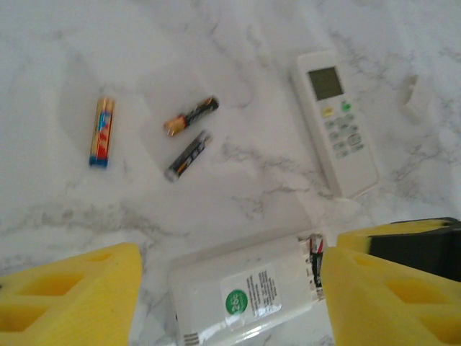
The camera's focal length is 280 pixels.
fingers to the battery at column 180, row 122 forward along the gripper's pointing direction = 4.3in
lateral move to align with the battery at column 180, row 122 = Left 1.4in
TCP approach offset of the white remote control = 6.6in
